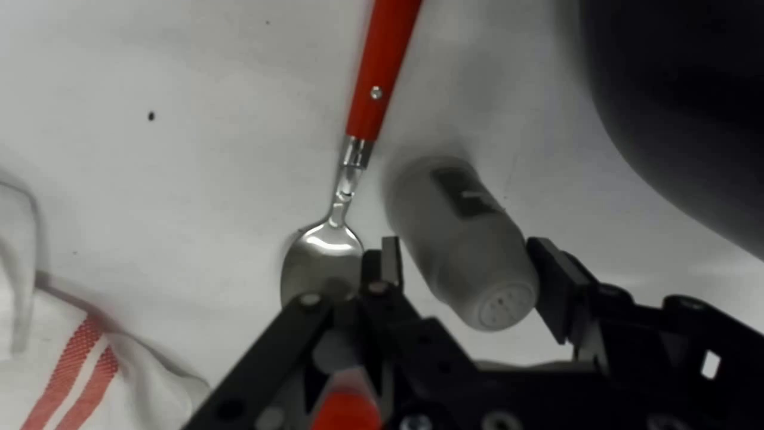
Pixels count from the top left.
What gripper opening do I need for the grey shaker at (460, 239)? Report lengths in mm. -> 39mm.
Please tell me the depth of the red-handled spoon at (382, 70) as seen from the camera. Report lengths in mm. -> 163mm.
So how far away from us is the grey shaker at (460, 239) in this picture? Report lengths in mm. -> 152mm.
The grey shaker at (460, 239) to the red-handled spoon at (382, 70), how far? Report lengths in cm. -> 6.9cm.
